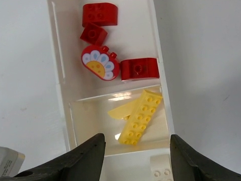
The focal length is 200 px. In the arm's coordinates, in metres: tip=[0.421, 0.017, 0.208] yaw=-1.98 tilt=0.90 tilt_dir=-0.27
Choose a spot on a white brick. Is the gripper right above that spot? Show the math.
White brick: pixel (161, 172)
Spot straight below the gripper: (161, 127)
Offset right in the picture ≈ 0.001 m
Offset up in the picture ≈ -0.070 m
Picture right, in the arm's axes = (cos(yaw), sin(yaw)) = (cos(-1.98), sin(-1.98)) = (-0.398, -0.917)
Picture up, in the arm's axes = (-sin(yaw), cos(yaw)) = (0.917, -0.398)
Move = offset right · picture right + offset up · picture up = 0.001 · (-0.398, -0.917) + (-0.070) · (0.917, -0.398) = (-0.065, 0.027) m
New position = tip + move = (0.421, 0.017) + (-0.065, 0.027) = (0.356, 0.044) m
Distance to move = √((-0.065)² + 0.027²) = 0.070 m
Lined up (within 0.02 m)? 0.070 ≥ 0.02, so no
